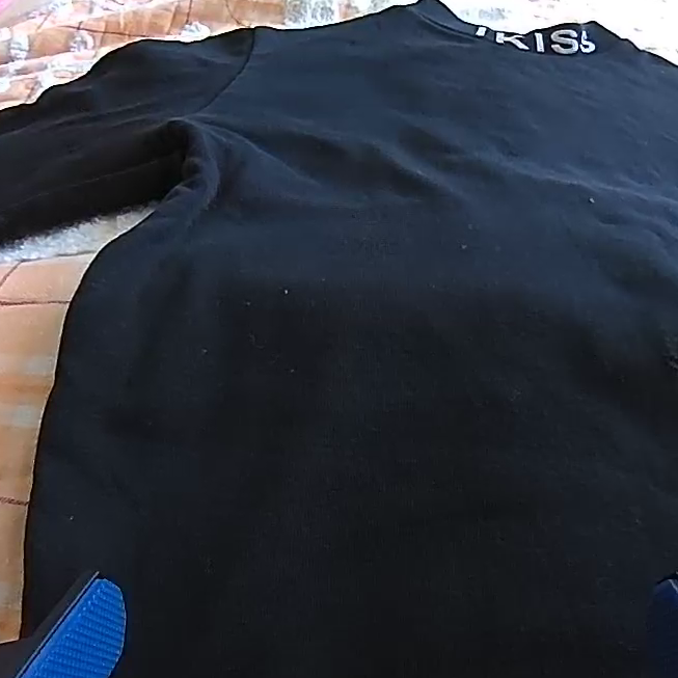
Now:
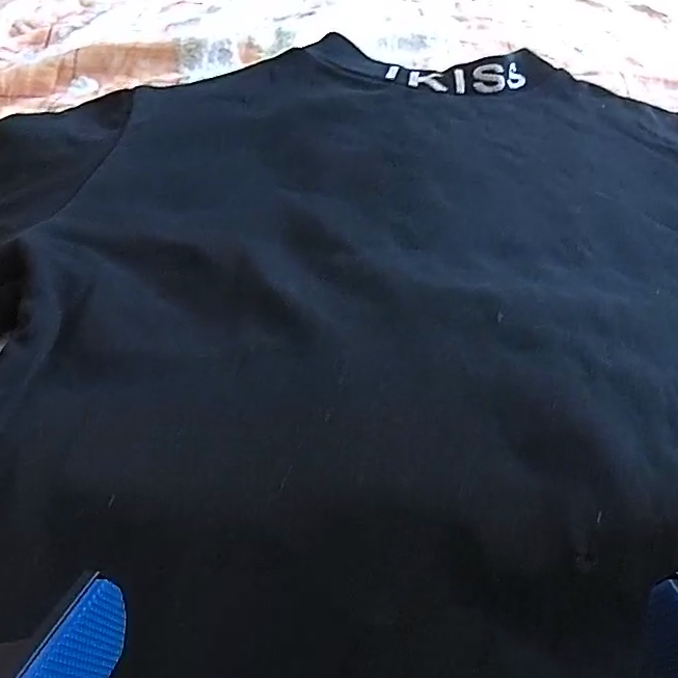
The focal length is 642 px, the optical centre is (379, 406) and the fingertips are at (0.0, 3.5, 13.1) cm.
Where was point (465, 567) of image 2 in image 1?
[583, 355]
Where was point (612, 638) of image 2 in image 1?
out of view
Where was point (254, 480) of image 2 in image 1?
[406, 282]
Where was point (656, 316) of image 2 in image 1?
out of view
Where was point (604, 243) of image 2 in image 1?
[669, 169]
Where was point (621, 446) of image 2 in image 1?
out of view
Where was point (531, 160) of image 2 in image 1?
[603, 104]
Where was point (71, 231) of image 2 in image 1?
[217, 121]
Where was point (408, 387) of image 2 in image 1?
[524, 235]
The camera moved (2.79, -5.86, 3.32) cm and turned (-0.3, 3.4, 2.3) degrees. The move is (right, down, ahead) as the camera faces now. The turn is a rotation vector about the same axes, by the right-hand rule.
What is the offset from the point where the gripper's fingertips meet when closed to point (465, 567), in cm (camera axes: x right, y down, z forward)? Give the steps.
In image 1: (583, 355)
Lens distortion: small
Corrected for the turn = (583, 355) rotated by (0.3, -3.4, -2.3) degrees = (540, 345)
Parallax in y = 345 − 567 = -222 px
Pixels from centre = 345 − 406 = -61 px
Depth = (focal length × move down − pixels from centre × move ahead) ÷ parallax = (642 × (-5.86) − (-61) × 3.32) ÷ (-222) = (-3762.12 − (-202.52)) ÷ (-222) = -3559.6 ÷ (-222) = 16.0 cm
Right of the camera = (x − centre x) × depth ÷ focal length = (465 − 379) × 16.0 ÷ 642 = 2.1 cm
Down from the camera = (y − centre y) × depth ÷ focal length = (567 − 406) × 16.0 ÷ 642 = 4.0 cm
Offset = (right, down, depth) − fingertips = (2.1, 4.0, 16.0) − (0.0, 3.5, 13.1) = (2.1, 0.5, 2.9) cm
If I closed now, would that point be between the fingertips? no
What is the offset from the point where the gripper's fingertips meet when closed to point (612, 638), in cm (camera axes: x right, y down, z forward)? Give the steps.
In image 1: out of view, so can't triangulate
Depth by eye ≈ 15.3 cm
Right of the camera ≈ 6.1 cm
Down from the camera ≈ 6.1 cm
Offset = (right, down, depth) − fingertips = (6.1, 6.1, 15.3) − (0.0, 3.5, 13.1) = (6.1, 2.6, 2.2) cm
If I closed now, would that point be between the fingertips? no
